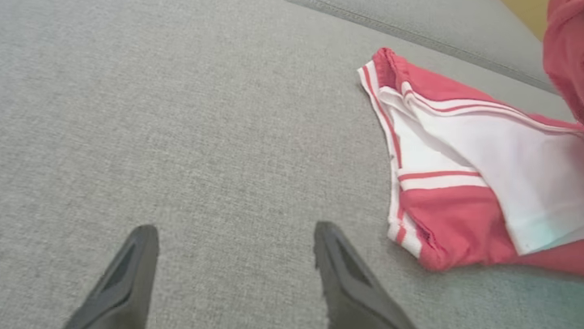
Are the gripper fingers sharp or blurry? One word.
Blurry
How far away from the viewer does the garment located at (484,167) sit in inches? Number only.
9.4
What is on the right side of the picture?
Red and white fabric
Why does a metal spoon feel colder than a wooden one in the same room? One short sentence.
Metal conducts heat away from your hand faster than wood does.
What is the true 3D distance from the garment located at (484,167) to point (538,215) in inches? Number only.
1.4
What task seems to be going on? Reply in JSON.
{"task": "handling or folding a piece of clothing"}
